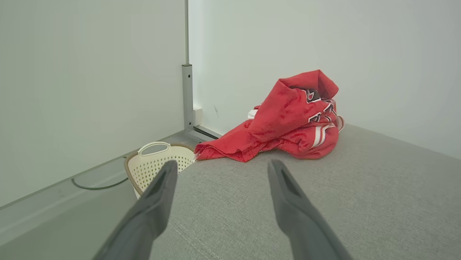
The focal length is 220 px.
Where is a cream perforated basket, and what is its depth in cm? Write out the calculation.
Pixel: (144, 164)
Endpoints: (129, 179), (183, 145)
Size in the image = √((183 − 129)² + (179 − 145)²) = 64 px
Physical size ≈ 21.7 cm
Depth = focal length × physical size ÷ size in the image = 220 × 21.7 ÷ 64 = 74.6 cm
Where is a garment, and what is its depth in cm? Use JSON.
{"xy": [294, 124], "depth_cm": 35.2}
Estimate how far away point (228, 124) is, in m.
1.024
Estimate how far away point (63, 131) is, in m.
0.679
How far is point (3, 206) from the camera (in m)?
0.617
